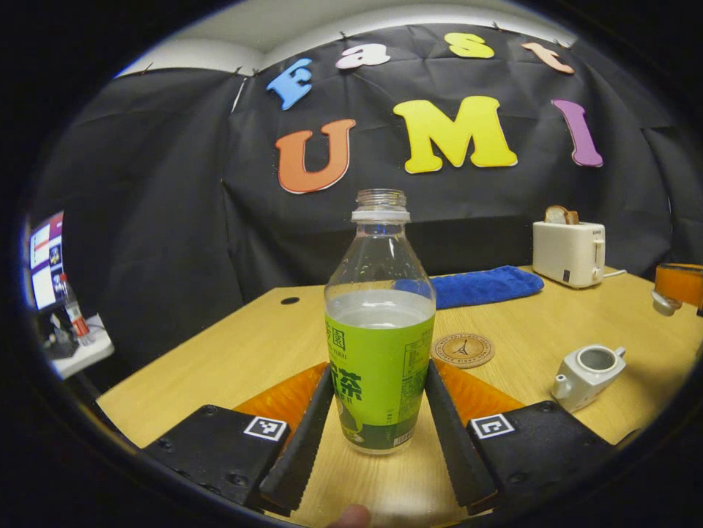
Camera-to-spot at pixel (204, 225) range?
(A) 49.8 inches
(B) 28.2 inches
(B)
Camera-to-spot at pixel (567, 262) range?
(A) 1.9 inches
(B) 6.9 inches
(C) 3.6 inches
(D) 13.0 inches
(D)
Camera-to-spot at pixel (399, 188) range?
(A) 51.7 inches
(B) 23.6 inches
(B)
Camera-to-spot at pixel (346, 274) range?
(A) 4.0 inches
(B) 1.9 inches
(A)
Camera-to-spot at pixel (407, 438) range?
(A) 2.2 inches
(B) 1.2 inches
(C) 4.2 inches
(C)
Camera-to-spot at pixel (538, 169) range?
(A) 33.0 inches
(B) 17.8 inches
(B)
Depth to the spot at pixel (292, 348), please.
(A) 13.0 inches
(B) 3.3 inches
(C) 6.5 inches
(A)
